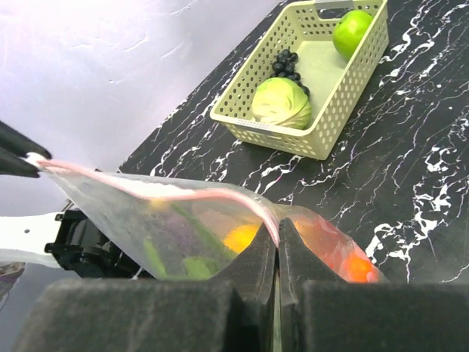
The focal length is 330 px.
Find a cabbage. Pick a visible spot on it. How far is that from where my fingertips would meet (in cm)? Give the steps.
Where the fingertips would meet: pixel (278, 225), depth ~ 14.9 cm
Cabbage: pixel (280, 107), depth ~ 48.7 cm
Forward = object depth - fingertip depth = 48.7 - 14.9 = 33.8 cm
Right of the fingertips ~ -0.1 cm
Down from the fingertips ~ -13.1 cm
Total distance = sqrt(forward**2 + right**2 + down**2) = sqrt(33.8**2 + (-0.1)**2 + (-13.1)**2) = 36.2 cm
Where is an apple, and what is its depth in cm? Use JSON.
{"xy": [351, 28], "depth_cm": 53.1}
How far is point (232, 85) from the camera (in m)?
0.58
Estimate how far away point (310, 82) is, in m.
0.61
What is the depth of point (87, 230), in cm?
43.3
